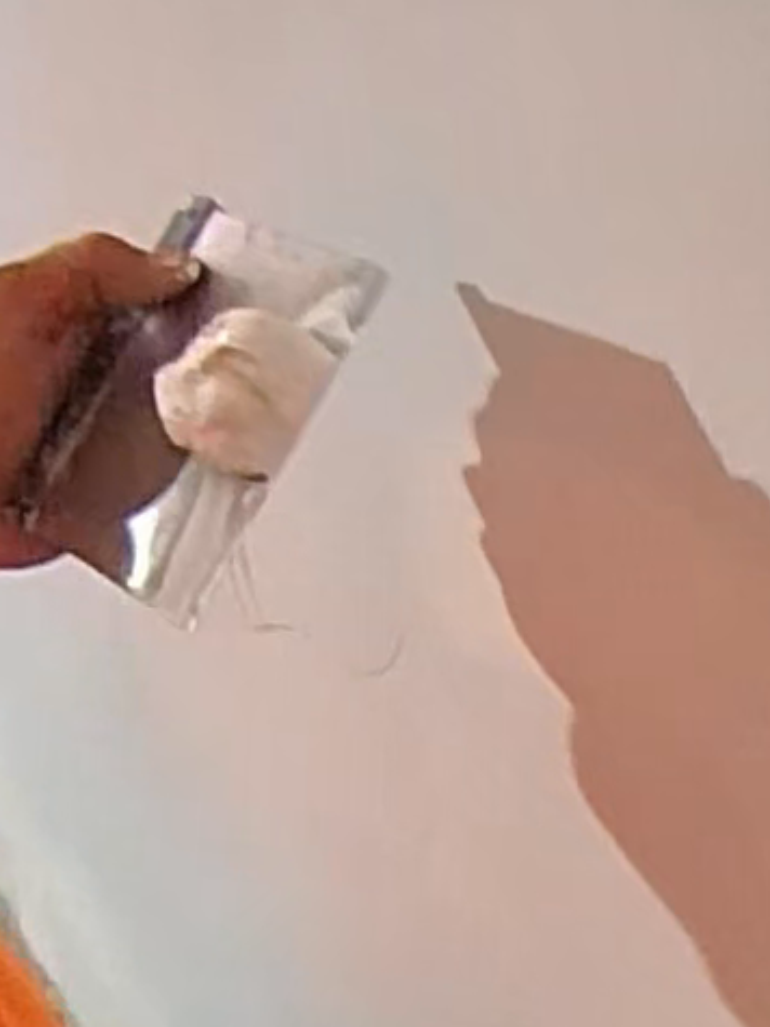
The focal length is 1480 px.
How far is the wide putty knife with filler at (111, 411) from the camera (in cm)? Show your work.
Edge pixels: (287, 235), (94, 571)
Actual size: about 11.6 cm
Size in pixels = sqrt((287 - 94)^2 + (571 - 235)^2) = 387 px
Depth = focal length * actual size / size in pixels = 1480 * 11.6 / 387 = 44.4 cm
